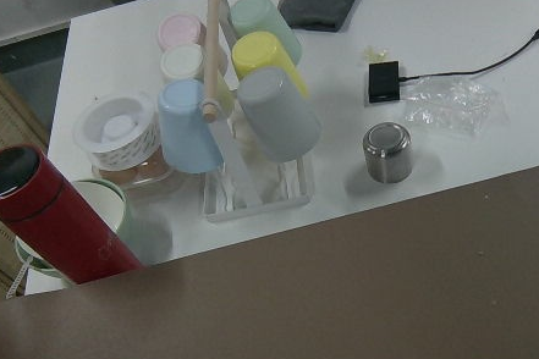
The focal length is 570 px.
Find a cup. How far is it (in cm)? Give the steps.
Pixel: (285, 123)
Opposite edges: (253, 71), (301, 154)
Apparent size = sqrt((301 - 253)^2 + (154 - 71)^2) = 96 px
Real size ≈ 10.3 cm
Distance from the camera = focal length * real size / apparent size = 570 * 10.3 / 96 = 61.2 cm
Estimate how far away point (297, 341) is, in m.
0.48
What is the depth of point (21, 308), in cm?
54.5
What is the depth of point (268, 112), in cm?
59.6
